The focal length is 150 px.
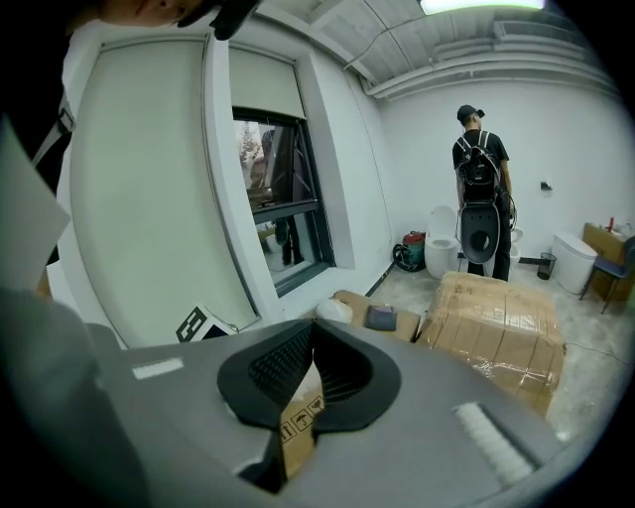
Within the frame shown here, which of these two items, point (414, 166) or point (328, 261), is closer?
point (328, 261)

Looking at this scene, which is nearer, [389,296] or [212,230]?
[212,230]

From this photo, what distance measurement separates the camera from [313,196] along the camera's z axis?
4.338 ft

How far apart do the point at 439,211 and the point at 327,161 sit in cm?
160.3

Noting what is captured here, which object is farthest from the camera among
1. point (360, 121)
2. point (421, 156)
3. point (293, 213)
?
point (421, 156)

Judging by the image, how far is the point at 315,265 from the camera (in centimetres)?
153.2

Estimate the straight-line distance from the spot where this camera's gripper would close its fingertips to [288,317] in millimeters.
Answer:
895

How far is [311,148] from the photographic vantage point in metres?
1.188

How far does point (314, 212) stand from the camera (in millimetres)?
1422

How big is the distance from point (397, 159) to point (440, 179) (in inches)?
27.68

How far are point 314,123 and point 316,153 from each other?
27.4 cm

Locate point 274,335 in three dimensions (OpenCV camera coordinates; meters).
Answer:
(-0.025, 0.050, 0.080)

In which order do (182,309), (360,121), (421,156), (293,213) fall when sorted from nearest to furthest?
(182,309) < (293,213) < (360,121) < (421,156)

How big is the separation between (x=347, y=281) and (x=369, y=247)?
485 millimetres

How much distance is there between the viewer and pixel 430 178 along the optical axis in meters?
1.736

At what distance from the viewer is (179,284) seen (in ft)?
1.936

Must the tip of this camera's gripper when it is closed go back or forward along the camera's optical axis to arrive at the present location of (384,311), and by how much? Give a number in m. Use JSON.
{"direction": "forward", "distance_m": 0.505}

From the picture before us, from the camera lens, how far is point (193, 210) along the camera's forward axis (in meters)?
0.626

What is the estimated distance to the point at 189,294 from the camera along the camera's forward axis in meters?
0.623

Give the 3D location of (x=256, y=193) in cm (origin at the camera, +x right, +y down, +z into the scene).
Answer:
(-47.5, -45.2, 108.9)

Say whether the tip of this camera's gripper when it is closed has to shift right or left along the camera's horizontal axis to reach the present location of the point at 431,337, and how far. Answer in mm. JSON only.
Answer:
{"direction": "right", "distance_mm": 386}

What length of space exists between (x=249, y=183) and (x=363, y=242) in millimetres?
1127

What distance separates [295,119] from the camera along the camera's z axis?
106.3 centimetres

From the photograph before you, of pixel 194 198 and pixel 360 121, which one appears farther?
pixel 360 121

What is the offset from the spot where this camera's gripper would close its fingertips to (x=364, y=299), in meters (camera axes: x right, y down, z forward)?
(0.258, 0.198, 0.643)

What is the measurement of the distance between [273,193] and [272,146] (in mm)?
425

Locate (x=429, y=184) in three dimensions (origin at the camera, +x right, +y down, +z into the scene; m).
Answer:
(1.628, -0.980, 1.773)
